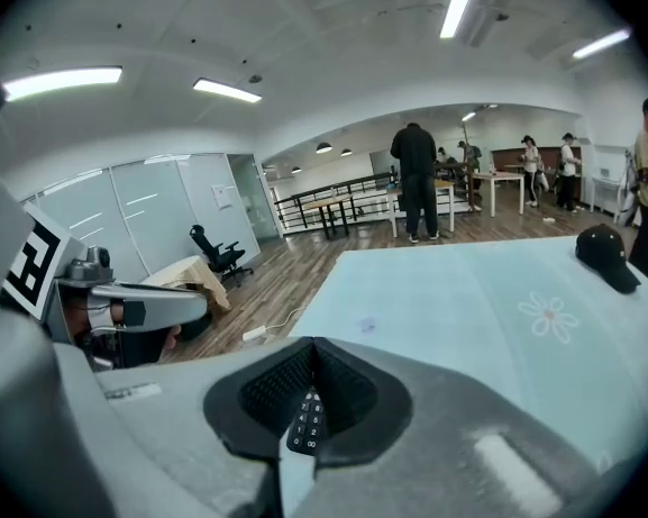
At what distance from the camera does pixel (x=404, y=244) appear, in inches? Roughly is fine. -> Roughly 90 in from the viewpoint.
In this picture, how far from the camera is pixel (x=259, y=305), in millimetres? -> It's about 1869 mm away.
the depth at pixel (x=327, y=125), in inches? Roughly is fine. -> That's 115 in.
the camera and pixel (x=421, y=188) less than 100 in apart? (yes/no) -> yes
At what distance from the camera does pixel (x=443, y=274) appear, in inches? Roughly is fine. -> It's 17 in away.
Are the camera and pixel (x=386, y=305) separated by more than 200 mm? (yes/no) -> yes
